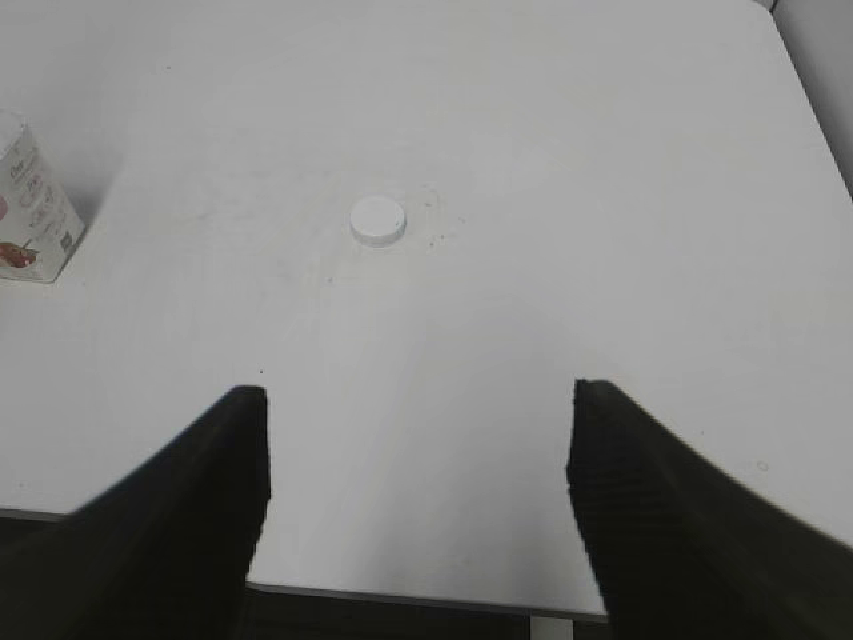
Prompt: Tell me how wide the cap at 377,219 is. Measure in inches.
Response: 1.5

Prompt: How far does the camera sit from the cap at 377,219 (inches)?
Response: 18.0

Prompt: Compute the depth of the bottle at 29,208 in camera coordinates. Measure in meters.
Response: 0.389

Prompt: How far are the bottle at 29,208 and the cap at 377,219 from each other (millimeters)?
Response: 211

